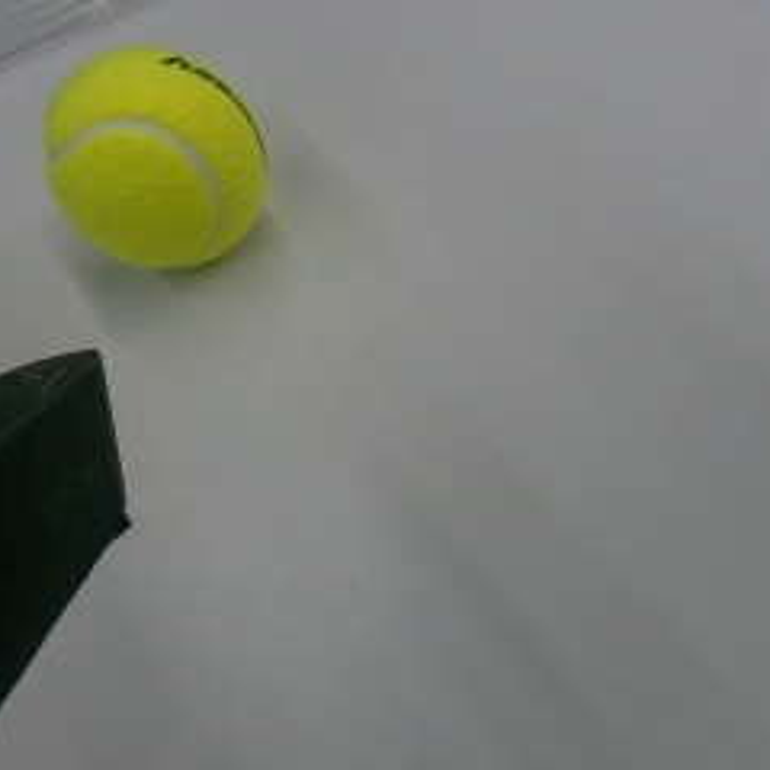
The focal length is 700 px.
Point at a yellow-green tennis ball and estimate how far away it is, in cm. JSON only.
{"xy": [155, 155], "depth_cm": 19.2}
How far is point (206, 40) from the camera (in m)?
0.306
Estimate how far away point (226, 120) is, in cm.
20.2
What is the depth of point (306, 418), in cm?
21.2
